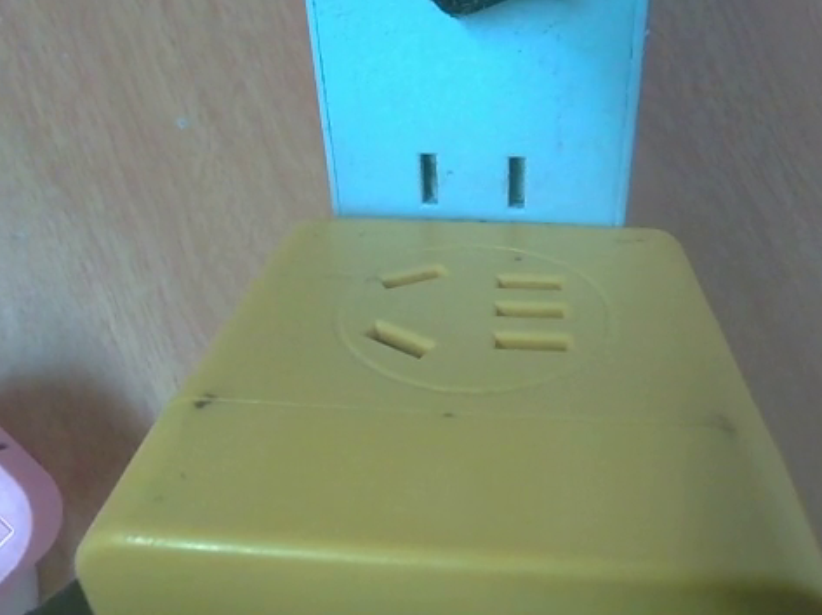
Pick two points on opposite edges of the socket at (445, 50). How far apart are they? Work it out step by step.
Physical span ≈ 4.3 cm
Endpoints: (313, 50), (643, 50)
Apparent span = 643 − 313 = 330 px
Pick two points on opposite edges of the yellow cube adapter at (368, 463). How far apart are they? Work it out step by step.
Physical span ≈ 5.7 cm
Endpoints: (132, 463), (781, 463)
Apparent span = 781 − 132 = 649 px
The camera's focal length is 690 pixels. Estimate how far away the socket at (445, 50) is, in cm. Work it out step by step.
Depth = focal length × physical span ÷ apparent span = 690 × 4.3 ÷ 330 = 9.0 cm
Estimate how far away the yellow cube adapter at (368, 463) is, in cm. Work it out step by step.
Depth = focal length × physical span ÷ apparent span = 690 × 5.7 ÷ 649 = 6.1 cm
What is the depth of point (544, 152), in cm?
9.5
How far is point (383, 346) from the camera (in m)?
0.072
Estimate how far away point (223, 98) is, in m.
0.226
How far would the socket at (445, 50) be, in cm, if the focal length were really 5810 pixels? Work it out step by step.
Depth = focal length × physical span ÷ apparent span = 5810 × 4.3 ÷ 330 = 75.7 cm
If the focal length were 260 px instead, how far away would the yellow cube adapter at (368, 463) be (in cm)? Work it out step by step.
Depth = focal length × physical span ÷ apparent span = 260 × 5.7 ÷ 649 = 2.3 cm
